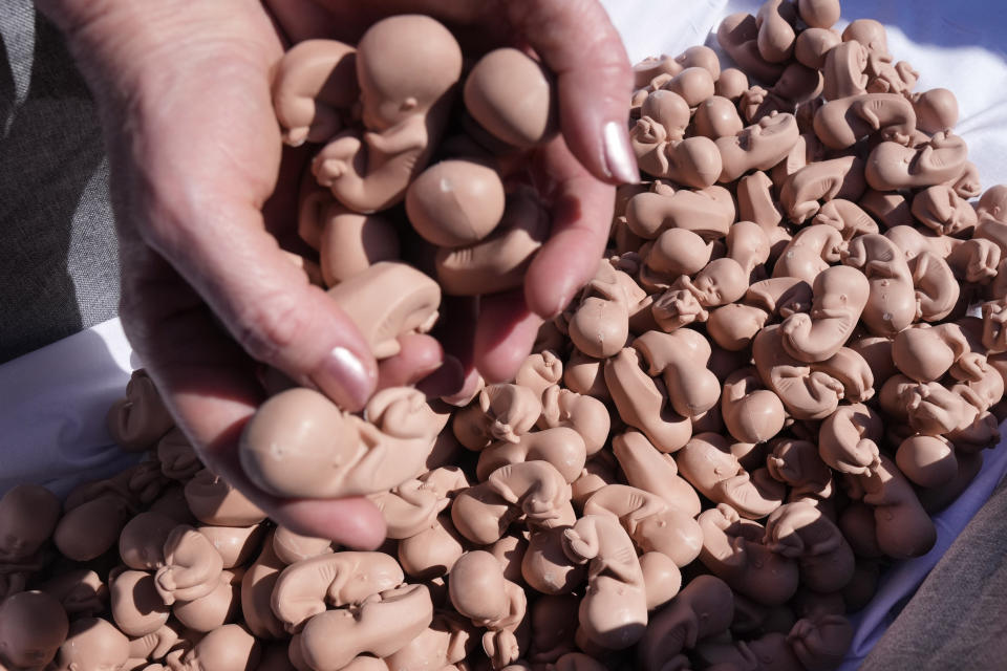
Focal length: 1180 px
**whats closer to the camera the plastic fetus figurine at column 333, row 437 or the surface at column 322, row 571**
The nearer one is the plastic fetus figurine at column 333, row 437.

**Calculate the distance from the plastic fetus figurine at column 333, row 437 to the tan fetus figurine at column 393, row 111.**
9.1 cm

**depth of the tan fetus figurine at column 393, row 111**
Approximately 32.1 cm.

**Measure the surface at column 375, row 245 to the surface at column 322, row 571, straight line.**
Roughly 12.1 cm in a straight line.

